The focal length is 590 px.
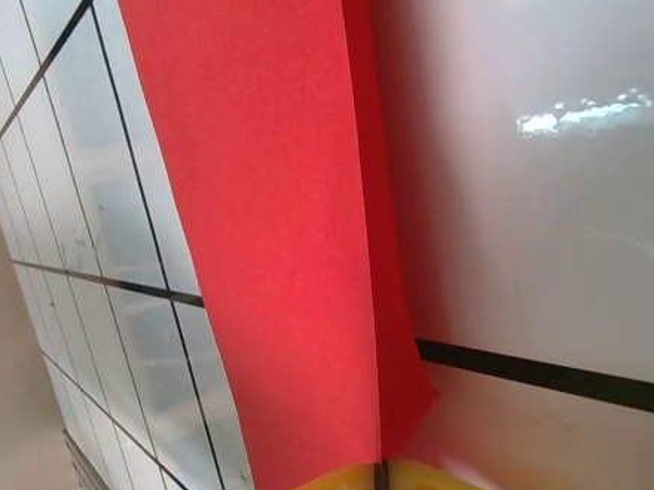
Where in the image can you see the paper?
(266,198)

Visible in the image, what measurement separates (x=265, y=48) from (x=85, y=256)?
238 millimetres

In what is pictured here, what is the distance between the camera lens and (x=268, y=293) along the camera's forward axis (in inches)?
5.45

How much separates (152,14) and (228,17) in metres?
0.040

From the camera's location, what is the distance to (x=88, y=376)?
42.3 centimetres

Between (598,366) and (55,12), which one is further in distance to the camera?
(55,12)

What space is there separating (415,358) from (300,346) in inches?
1.62

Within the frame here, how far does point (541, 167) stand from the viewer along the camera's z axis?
71 millimetres

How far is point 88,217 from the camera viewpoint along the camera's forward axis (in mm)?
284

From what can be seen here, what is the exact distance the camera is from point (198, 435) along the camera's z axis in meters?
0.230

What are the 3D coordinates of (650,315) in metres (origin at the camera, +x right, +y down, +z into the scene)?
(0.036, 0.008, 0.063)

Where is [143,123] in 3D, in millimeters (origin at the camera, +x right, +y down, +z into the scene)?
(-56, -37, 187)

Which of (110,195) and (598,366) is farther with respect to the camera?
(110,195)

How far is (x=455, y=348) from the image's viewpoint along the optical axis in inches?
3.62

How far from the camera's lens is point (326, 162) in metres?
0.105

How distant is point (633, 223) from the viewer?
2.46 inches

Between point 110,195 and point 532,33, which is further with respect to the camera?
point 110,195
